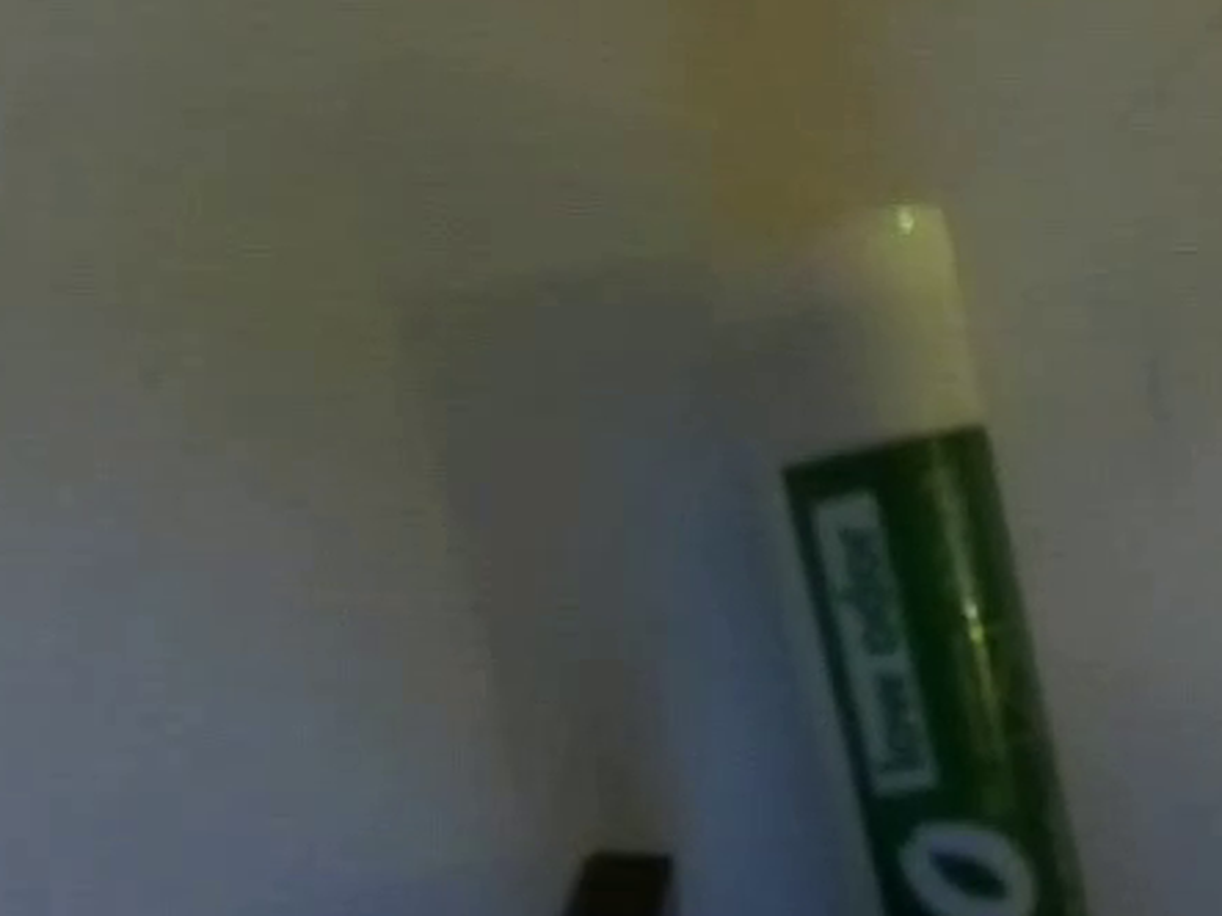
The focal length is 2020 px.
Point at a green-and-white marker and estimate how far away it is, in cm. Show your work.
Position in the image: (873, 420)
Opposite edges: (855, 824), (1057, 782)
Size in pixels = sqrt((1057 - 855)^2 + (824 - 782)^2) = 206 px
Actual size ≈ 1.5 cm
Depth = focal length * actual size / size in pixels = 2020 * 1.5 / 206 = 14.7 cm
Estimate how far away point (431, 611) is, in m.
0.161
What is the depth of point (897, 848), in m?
0.148
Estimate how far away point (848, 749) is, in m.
0.149
